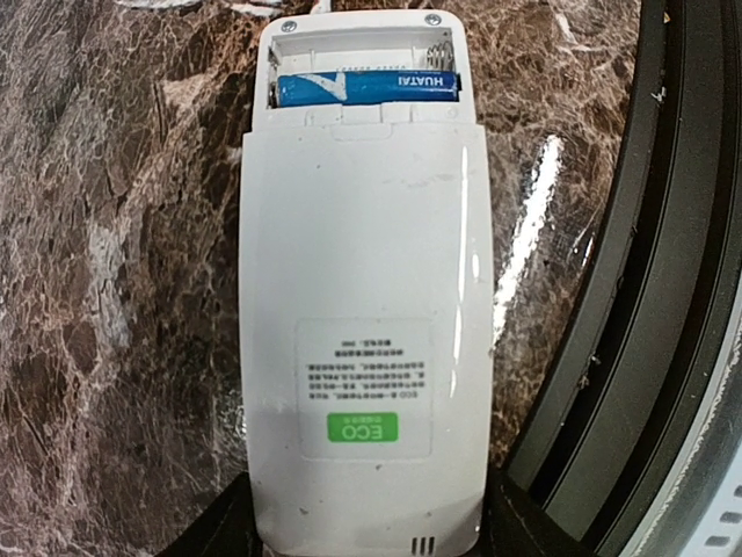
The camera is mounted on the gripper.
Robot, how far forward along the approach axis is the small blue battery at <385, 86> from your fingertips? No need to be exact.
Close to 3 cm.
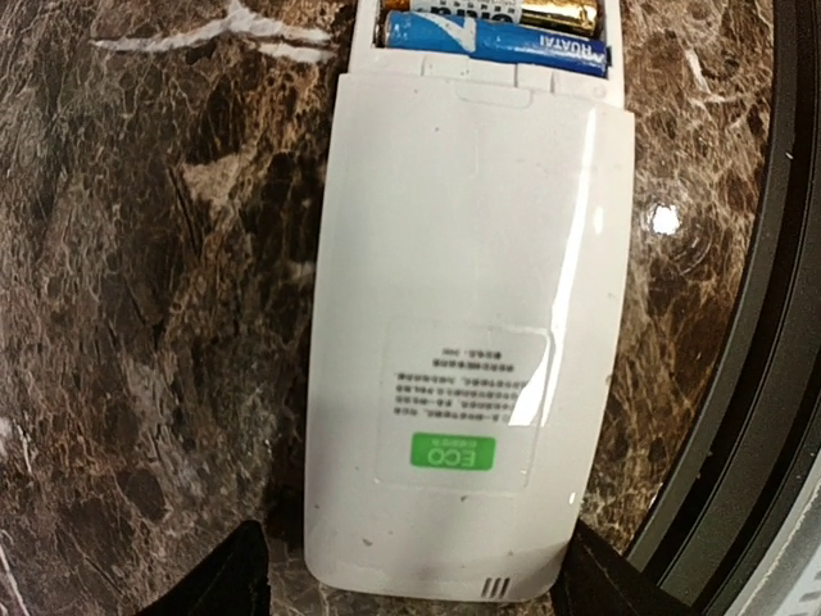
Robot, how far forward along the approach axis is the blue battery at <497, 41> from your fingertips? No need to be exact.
Close to 2 cm.
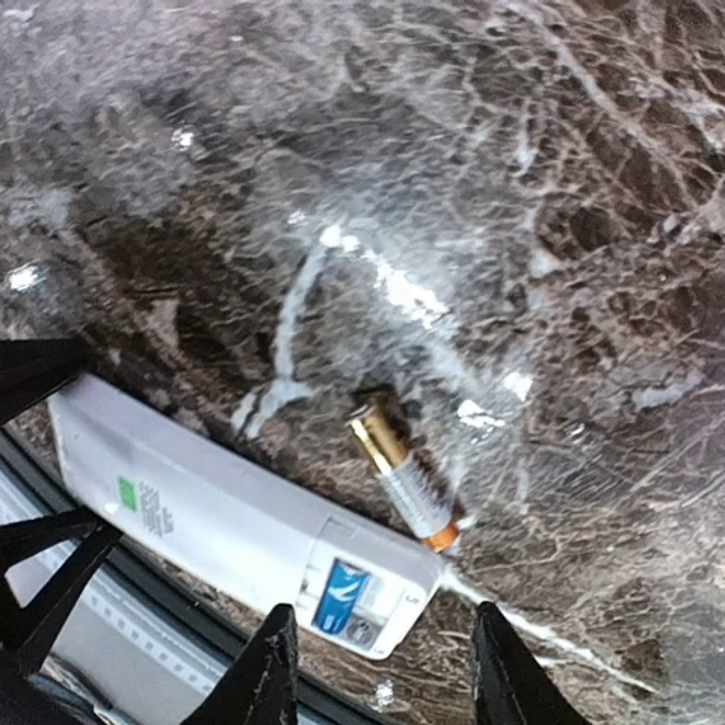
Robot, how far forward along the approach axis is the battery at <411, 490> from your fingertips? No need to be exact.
Close to 3 cm.
